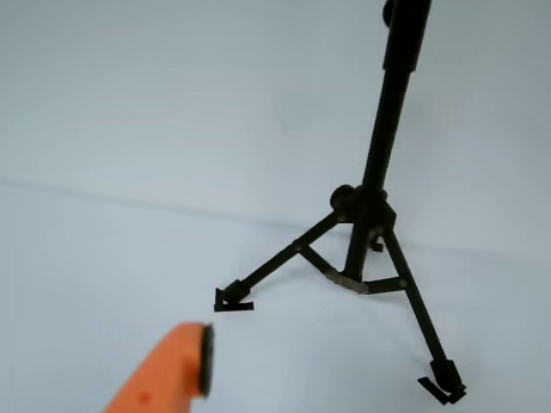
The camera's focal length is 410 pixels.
farther item, the spot at pixel (379,142) vs the spot at pixel (415,140) ... the spot at pixel (415,140)
the spot at pixel (432,247) distance to camera ... 403 millimeters
nearer the camera, the spot at pixel (483,6) or the spot at pixel (384,155) ... the spot at pixel (384,155)
point-to-point distance the spot at pixel (379,142)–the spot at pixel (483,6) ... 143 millimeters
3D dist the spot at pixel (57,189) to the spot at pixel (75,267) ... 148 millimeters
further back: the spot at pixel (57,189) or the spot at pixel (75,267) ... the spot at pixel (57,189)
